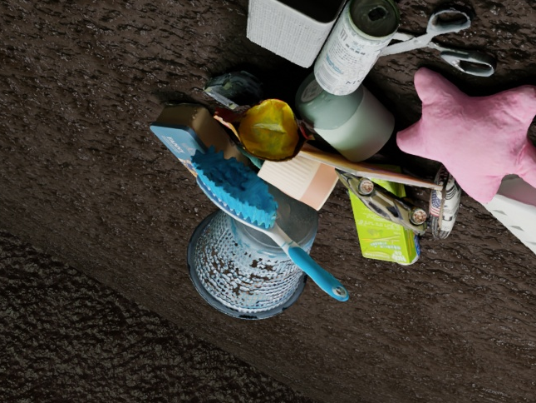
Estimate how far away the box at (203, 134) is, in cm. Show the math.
Edge pixels: (150, 125), (251, 164)
Physical size parallel to the image plane ≈ 17.6 cm
Apparent size = √((251 - 150)² + (164 - 125)²) = 108 px
Focal length ≈ 760 px
Distance = focal length · physical size / apparent size = 760 · 17.6 / 108 = 123.9 cm
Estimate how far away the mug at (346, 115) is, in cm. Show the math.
Edge pixels: (305, 78), (383, 146)
Physical size parallel to the image plane ≈ 13.0 cm
Apparent size = √((383 - 305)² + (146 - 78)²) = 103 px
Distance = focal length · physical size / apparent size = 760 · 13.0 / 103 = 95.9 cm
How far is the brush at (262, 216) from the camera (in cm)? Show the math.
Edge pixels: (191, 164), (344, 287)
Physical size parallel to the image plane ≈ 30.4 cm
Apparent size = √((344 - 191)² + (287 - 164)²) = 196 px
Distance = focal length · physical size / apparent size = 760 · 30.4 / 196 = 117.9 cm
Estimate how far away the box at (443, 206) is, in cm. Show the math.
Edge pixels: (445, 168), (435, 238)
Physical size parallel to the image plane ≈ 9.8 cm
Apparent size = √((445 - 435)² + (238 - 168)²) = 71 px
Distance = focal length · physical size / apparent size = 760 · 9.8 / 71 = 104.9 cm
